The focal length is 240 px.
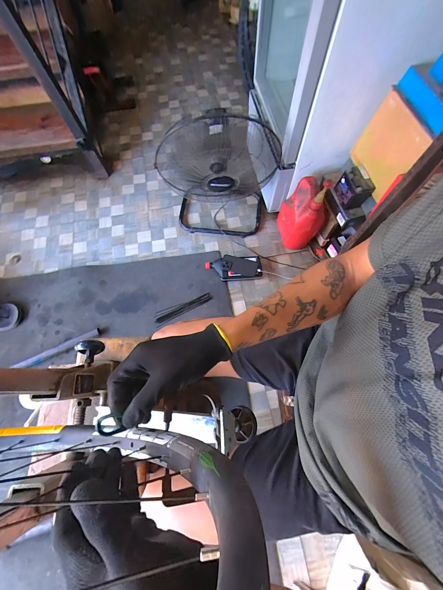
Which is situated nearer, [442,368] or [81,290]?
[442,368]

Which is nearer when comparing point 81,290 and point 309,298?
point 309,298

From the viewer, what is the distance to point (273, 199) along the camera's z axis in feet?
3.853

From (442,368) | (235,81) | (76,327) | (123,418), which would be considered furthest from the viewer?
(235,81)

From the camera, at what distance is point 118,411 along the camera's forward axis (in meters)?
0.281

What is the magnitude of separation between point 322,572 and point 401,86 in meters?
1.526

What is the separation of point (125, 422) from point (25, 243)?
136.0 cm

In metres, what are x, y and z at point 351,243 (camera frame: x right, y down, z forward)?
(0.490, -0.195, 0.913)

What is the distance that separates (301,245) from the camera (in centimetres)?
114.5

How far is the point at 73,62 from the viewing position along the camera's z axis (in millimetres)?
1272

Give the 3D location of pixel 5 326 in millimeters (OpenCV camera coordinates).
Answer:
(-948, 139, 1064)

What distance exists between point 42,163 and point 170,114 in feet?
2.578

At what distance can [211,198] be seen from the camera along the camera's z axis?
47.00 inches

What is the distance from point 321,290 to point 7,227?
1573 millimetres

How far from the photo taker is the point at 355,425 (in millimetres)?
312

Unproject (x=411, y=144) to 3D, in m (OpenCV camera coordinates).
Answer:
(0.562, -0.445, 0.717)

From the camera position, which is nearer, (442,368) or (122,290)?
(442,368)

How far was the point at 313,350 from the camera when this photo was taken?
0.464 metres

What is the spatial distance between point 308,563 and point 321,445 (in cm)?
80.8

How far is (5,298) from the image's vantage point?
1122mm

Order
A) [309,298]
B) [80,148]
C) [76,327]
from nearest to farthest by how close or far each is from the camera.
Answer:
[309,298]
[76,327]
[80,148]

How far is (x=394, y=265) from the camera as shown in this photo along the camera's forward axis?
0.924 feet

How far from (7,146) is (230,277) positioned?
1.252 meters
